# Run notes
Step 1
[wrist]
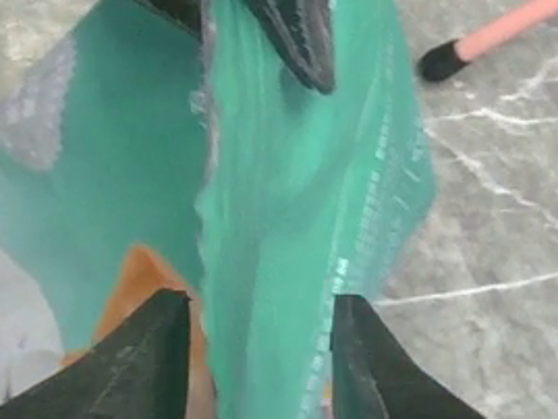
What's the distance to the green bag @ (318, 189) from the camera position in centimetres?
18.0 cm
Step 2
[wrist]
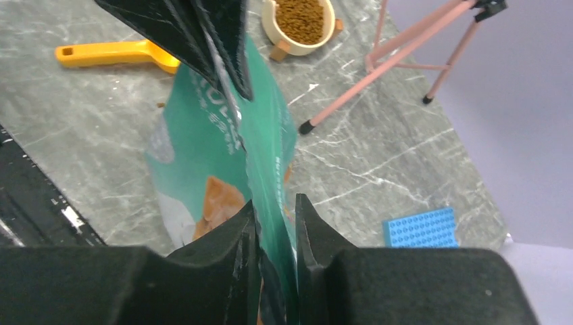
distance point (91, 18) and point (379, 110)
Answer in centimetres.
52.3 cm
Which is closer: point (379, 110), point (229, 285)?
point (229, 285)
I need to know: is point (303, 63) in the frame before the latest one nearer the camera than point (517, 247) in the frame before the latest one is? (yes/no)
yes
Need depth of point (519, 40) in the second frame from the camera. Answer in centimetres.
52.5 cm
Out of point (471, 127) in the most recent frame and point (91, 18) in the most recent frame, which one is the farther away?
point (471, 127) in the most recent frame
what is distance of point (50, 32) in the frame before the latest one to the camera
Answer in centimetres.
45.9 cm
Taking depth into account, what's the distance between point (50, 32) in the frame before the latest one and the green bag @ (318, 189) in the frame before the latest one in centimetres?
31.7 cm
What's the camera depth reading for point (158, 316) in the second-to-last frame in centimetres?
12.8 cm
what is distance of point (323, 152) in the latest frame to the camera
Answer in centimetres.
55.0 cm
